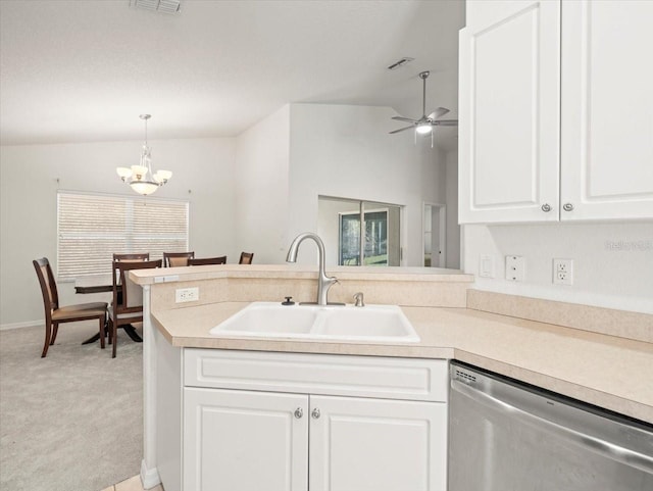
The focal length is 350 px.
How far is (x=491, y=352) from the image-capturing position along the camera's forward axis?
1.12 meters

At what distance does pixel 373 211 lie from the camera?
5918 millimetres

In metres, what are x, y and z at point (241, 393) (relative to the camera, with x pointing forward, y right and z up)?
(1.25, -0.30, -0.52)

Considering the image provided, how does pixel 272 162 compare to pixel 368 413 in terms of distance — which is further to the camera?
pixel 272 162

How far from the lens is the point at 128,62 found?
9.96 feet

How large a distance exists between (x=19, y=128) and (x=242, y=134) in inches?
119

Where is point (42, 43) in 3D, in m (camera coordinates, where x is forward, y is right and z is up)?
(2.54, -2.05, 1.45)

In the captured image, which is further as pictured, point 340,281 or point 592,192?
point 340,281

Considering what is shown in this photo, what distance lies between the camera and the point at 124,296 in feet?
11.8

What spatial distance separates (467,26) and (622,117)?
73 centimetres

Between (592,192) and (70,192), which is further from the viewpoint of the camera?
(70,192)

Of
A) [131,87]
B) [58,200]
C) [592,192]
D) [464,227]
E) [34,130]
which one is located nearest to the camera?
[592,192]

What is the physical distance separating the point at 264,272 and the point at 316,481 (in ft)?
3.38

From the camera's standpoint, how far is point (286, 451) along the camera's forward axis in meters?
1.24

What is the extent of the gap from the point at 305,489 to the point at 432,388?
0.57 meters

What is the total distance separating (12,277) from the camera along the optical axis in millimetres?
4703

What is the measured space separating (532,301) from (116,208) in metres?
5.72

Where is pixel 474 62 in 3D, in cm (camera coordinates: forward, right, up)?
(142, 60, 73)

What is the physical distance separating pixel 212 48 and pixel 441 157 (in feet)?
17.6

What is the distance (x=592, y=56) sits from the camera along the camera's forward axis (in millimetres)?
1120

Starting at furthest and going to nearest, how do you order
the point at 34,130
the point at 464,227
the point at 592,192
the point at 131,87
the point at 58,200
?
the point at 58,200 → the point at 34,130 → the point at 131,87 → the point at 464,227 → the point at 592,192

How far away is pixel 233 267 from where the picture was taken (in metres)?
2.00

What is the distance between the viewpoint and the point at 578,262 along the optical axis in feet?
4.70
